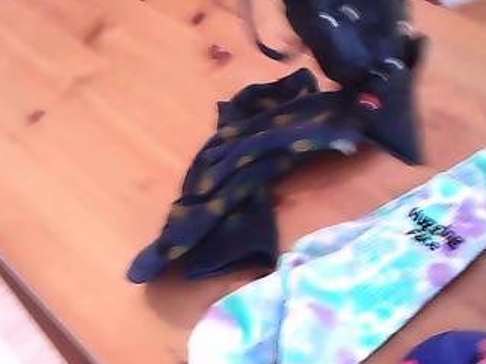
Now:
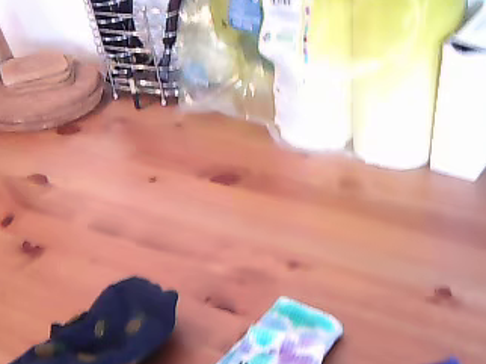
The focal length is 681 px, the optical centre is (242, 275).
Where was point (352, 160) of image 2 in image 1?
out of view
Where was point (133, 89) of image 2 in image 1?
out of view
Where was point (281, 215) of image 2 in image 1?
out of view
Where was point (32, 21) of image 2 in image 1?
out of view
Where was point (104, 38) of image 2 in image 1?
out of view
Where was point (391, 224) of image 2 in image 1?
out of view
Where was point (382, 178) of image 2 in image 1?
out of view
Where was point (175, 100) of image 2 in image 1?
out of view
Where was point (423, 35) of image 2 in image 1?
out of view
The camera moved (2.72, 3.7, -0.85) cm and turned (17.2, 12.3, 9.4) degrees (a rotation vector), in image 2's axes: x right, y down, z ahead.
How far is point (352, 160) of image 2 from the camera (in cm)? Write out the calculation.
Match in image 1: out of view, so can't triangulate
Depth ≈ 82.2 cm
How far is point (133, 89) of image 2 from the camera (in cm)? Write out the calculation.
Match in image 1: out of view, so can't triangulate
Depth ≈ 99.6 cm
